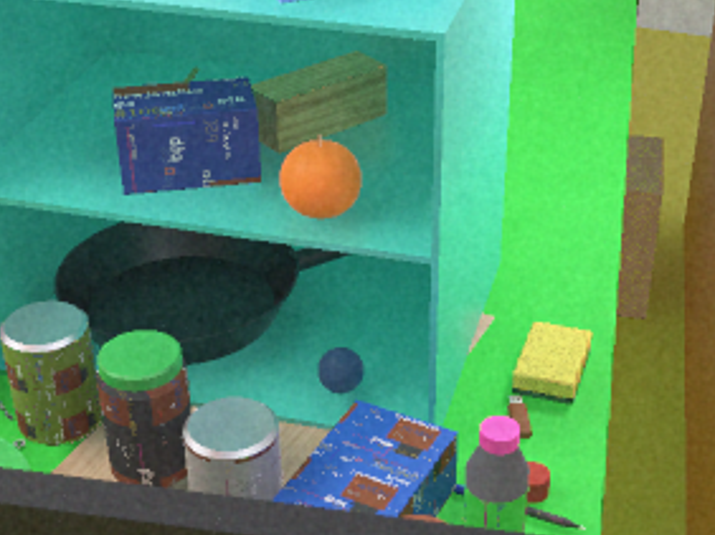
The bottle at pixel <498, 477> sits 97.2 centimetres from the camera.
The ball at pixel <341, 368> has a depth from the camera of 118.2 centimetres.
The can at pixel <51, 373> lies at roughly 111.6 centimetres from the camera.
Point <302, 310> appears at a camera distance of 132.3 centimetres.
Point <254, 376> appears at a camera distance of 123.3 centimetres.
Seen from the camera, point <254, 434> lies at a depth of 100.1 centimetres.
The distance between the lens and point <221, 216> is 110.4 centimetres.
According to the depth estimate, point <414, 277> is 137.2 centimetres from the camera.
